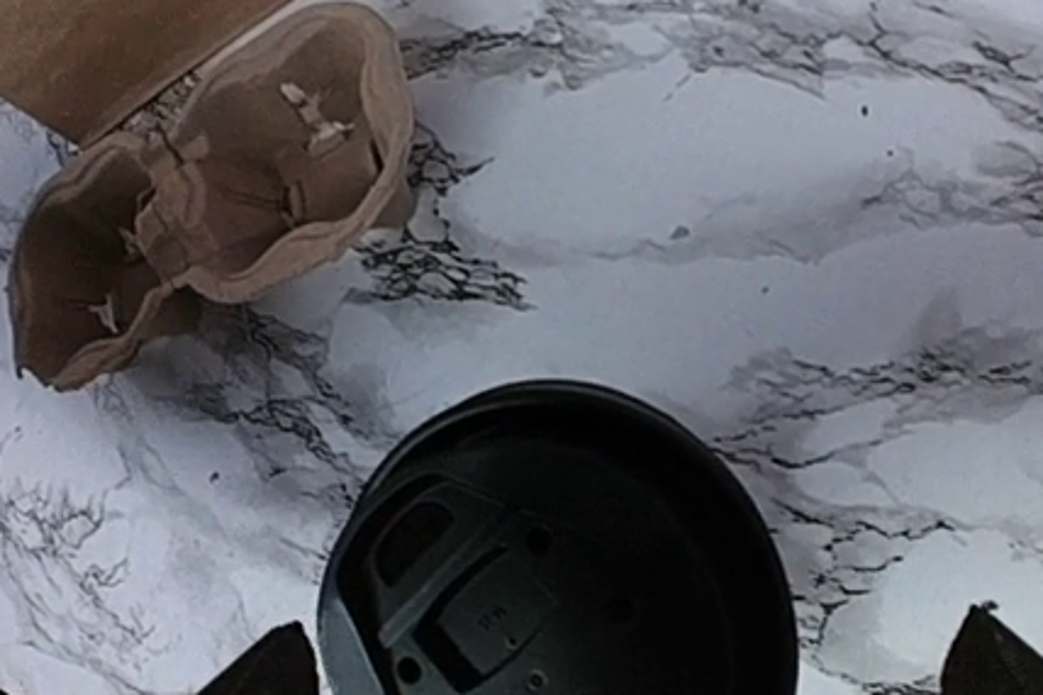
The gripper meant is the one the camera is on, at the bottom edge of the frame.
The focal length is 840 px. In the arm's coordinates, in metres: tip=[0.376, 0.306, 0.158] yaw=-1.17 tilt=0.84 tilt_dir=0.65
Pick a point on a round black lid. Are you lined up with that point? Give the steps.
Round black lid: pixel (559, 618)
Going straight down, the gripper lands at: (676, 653)
Offset right in the picture ~ -0.019 m
Offset up in the picture ~ 0.005 m
Picture right, in the arm's axes = (cos(yaw), sin(yaw)) = (cos(-1.17), sin(-1.17)) = (0.390, -0.921)
Picture up, in the arm's axes = (-sin(yaw), cos(yaw)) = (0.921, 0.390)
Move = offset right * picture right + offset up * picture up = -0.019 * (0.390, -0.921) + 0.005 * (0.921, 0.390) = (-0.003, 0.019) m
Target = tip + move = (0.376, 0.306) + (-0.003, 0.019) = (0.373, 0.325) m
Distance to move = sqrt((-0.003)**2 + 0.019**2) = 0.019 m
Lined up (within 0.02 m)? 0.019 < 0.02, so yes
